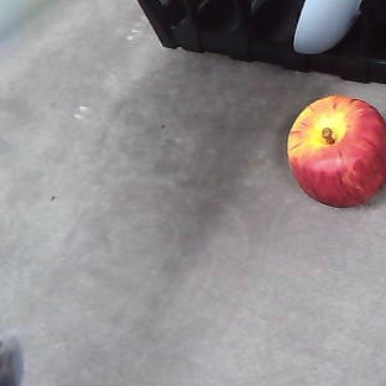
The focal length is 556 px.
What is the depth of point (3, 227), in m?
0.523
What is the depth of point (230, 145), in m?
0.473
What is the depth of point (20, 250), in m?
0.501
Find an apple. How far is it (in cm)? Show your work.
Position in the image: (342, 150)
Opposite edges: (340, 95), (340, 207)
Size in the image = 207 - 95 = 112 px
Physical size ≈ 7.5 cm
Depth = focal length * physical size / size in the image = 556 * 7.5 / 112 = 37.2 cm
